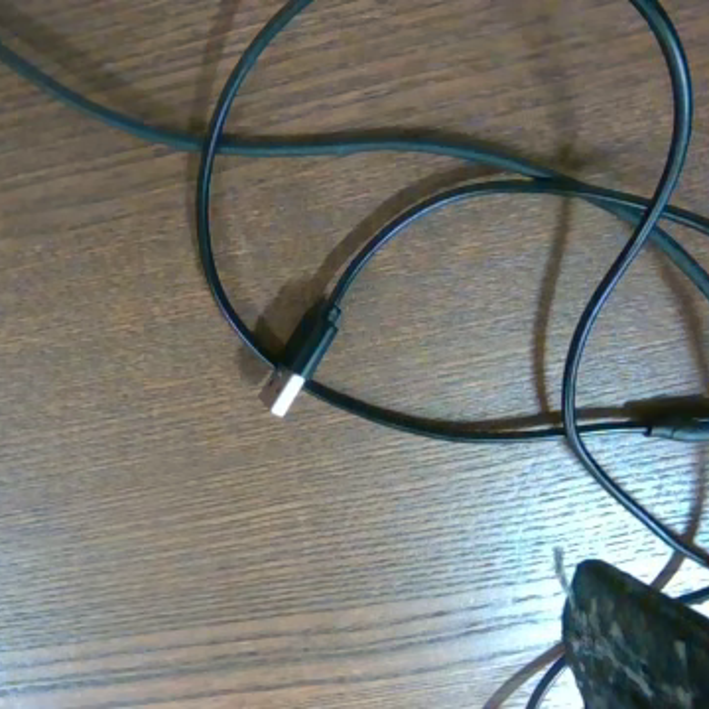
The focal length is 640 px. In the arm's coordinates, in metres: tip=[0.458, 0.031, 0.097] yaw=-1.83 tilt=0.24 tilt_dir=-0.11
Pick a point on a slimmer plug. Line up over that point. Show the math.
Slimmer plug: at (688, 418)
Spot straight below the gripper: (277, 408)
Error right in the picture ~ 0.123 m
Error up in the picture ~ -0.002 m
Picture right, in the arm's axes = (cos(yaw), sin(yaw)) = (cos(-1.83), sin(-1.83)) = (-0.256, -0.967)
Picture up, in the arm's axes = (-sin(yaw), cos(yaw)) = (0.967, -0.256)
Move = error right * picture right + error up * picture up = 0.123 * (-0.256, -0.967) + (-0.002) * (0.967, -0.256) = (-0.033, -0.118) m
Target = tip + move = (0.458, 0.031) + (-0.033, -0.118) = (0.425, -0.087) m
Length of the move = sqrt((-0.033)**2 + (-0.118)**2) = 0.123 m
Lined up before the move (within 0.02 m)? 0.123 >= 0.02, so no
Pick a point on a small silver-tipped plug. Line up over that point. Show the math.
Small silver-tipped plug: at (302, 371)
Spot straight below the gripper: (277, 408)
Error right in the picture ~ 0.007 m
Error up in the picture ~ 0.011 m
Picture right, in the arm's axes = (cos(yaw), sin(yaw)) = (cos(-1.83), sin(-1.83)) = (-0.256, -0.967)
Picture up, in the arm's axes = (-sin(yaw), cos(yaw)) = (0.967, -0.256)
Move = error right * picture right + error up * picture up = 0.007 * (-0.256, -0.967) + 0.011 * (0.967, -0.256) = (0.009, -0.010) m
Target = tip + move = (0.458, 0.031) + (0.009, -0.010) = (0.467, 0.021) m
Length of the move = sqrt(0.009**2 + (-0.010)**2) = 0.013 m
Lined up before the move (within 0.02 m)? 0.013 < 0.02, so yes
